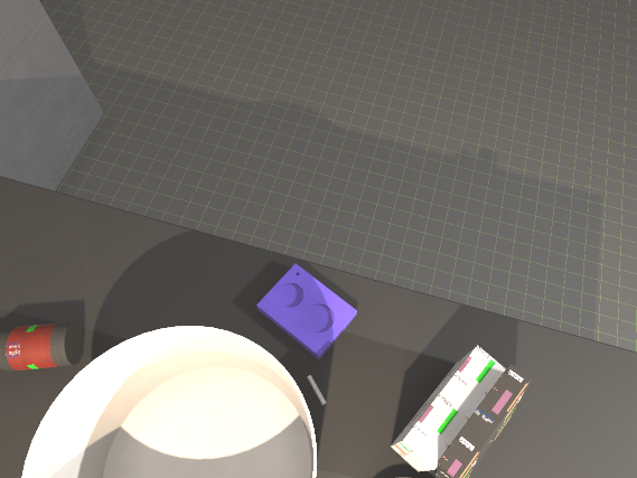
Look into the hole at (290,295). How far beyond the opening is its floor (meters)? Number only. 0.005
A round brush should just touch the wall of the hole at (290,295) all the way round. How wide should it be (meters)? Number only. 0.032
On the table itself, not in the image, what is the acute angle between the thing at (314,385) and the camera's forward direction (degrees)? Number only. 30
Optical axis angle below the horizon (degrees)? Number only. 64
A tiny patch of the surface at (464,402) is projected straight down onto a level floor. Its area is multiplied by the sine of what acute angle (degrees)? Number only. 90
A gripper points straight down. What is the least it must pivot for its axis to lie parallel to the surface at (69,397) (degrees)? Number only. 0
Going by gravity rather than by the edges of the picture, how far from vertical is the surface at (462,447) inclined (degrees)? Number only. 76
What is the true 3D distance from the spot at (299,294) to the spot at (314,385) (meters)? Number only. 0.111
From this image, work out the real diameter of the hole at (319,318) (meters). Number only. 0.036
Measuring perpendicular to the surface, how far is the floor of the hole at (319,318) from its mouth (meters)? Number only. 0.004
